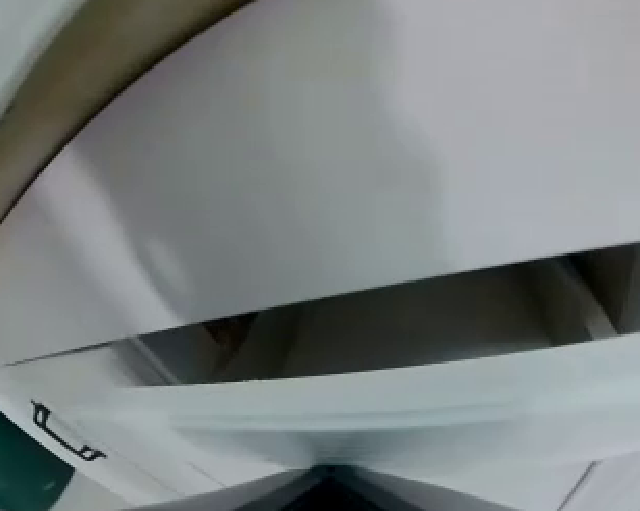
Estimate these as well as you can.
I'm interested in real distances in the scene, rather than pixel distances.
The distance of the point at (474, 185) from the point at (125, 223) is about thirteen centimetres.
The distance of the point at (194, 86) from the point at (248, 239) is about five centimetres.
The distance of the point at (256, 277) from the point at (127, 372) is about fifteen centimetres.
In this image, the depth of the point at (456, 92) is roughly eight centimetres.
